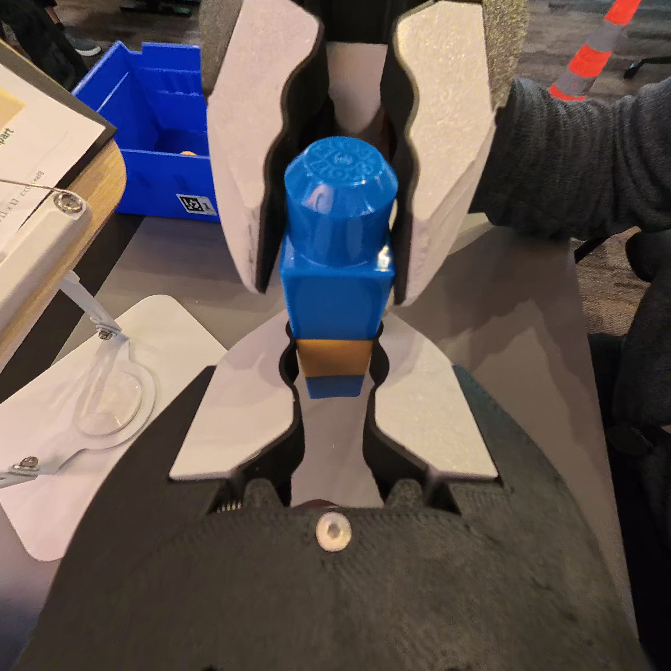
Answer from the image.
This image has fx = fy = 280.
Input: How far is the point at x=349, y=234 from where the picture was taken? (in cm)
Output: Roughly 6.4 cm from the viewpoint.
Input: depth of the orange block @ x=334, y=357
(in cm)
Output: It's about 11.5 cm away.
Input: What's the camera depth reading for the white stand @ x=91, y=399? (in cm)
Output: Approximately 27.8 cm.
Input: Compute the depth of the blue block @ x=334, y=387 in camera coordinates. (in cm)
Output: The blue block @ x=334, y=387 sits about 14.1 cm away.
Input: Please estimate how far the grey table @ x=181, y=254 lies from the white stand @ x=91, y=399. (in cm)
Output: Looks like 19.3 cm.
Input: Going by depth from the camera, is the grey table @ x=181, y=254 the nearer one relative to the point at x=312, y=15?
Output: No
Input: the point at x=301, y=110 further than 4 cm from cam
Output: Yes
